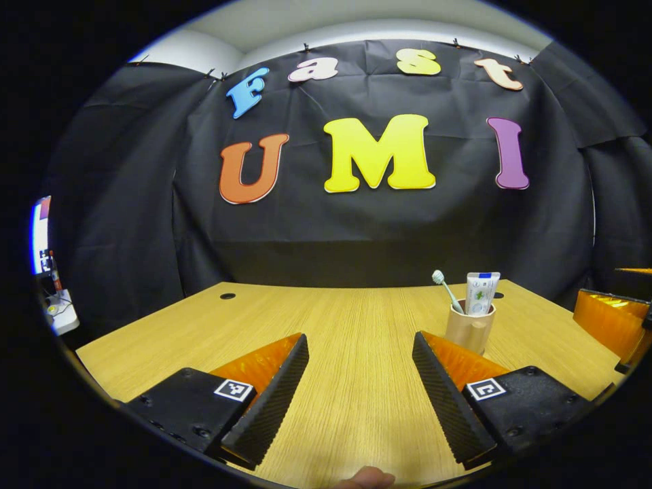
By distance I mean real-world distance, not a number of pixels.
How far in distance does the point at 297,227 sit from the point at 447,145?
1.520 feet

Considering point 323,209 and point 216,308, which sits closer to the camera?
point 216,308

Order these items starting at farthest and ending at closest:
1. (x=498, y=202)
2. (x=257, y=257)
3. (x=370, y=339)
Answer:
(x=257, y=257)
(x=498, y=202)
(x=370, y=339)

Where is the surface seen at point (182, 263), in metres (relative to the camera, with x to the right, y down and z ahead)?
(-0.476, 0.065, 0.596)

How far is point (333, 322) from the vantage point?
35.9 cm

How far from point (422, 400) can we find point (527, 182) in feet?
1.983

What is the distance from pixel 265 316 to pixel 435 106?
0.723m

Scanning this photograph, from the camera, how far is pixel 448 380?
7.1 cm

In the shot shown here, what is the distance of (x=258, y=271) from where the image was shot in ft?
1.909

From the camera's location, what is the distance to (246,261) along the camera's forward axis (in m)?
0.586

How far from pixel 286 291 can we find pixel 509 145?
0.744 m

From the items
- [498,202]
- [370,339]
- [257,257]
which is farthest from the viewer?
[257,257]

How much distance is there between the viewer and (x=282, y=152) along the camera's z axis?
0.539m

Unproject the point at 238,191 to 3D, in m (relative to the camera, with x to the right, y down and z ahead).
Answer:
(-0.252, -0.170, 0.567)

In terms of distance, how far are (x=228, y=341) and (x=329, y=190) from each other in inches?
16.92

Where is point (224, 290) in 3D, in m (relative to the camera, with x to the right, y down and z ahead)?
(-0.280, 0.135, 0.533)

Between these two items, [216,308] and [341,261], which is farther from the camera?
[341,261]

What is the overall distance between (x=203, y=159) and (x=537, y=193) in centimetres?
96.8

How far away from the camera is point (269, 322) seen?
36.2 cm

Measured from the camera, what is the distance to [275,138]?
1.749 ft

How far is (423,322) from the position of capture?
32.2cm

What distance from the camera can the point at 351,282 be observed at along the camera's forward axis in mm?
540
